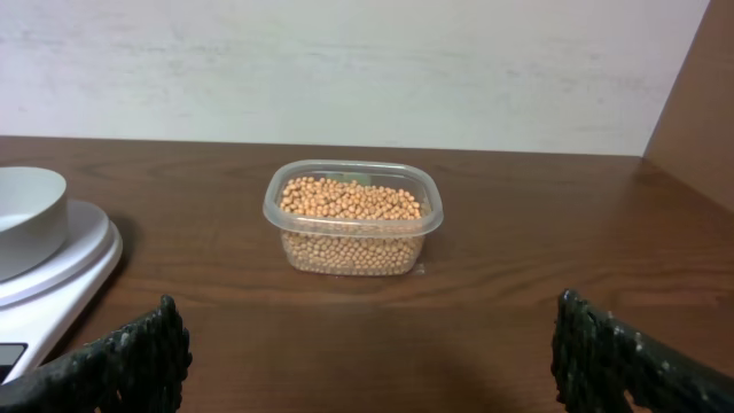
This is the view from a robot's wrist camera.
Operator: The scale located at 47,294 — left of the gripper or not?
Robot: Yes.
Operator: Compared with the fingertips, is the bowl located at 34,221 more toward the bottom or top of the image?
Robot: The bowl located at 34,221 is nearer the top of the image than the fingertips.
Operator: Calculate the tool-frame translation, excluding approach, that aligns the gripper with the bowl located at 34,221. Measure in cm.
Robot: Aligning the claw with the bowl located at 34,221 in the end effector's frame takes 23.6 centimetres left and 5.0 centimetres down.
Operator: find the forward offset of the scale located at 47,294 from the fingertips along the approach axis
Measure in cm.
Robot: 15.2 centimetres forward.
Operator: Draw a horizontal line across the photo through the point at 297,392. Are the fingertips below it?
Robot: No.
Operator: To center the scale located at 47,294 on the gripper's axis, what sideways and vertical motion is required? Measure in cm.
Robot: The gripper should go 24.0 centimetres left and 10.7 centimetres down.
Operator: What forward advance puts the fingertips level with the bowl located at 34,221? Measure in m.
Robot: 0.162 metres more.
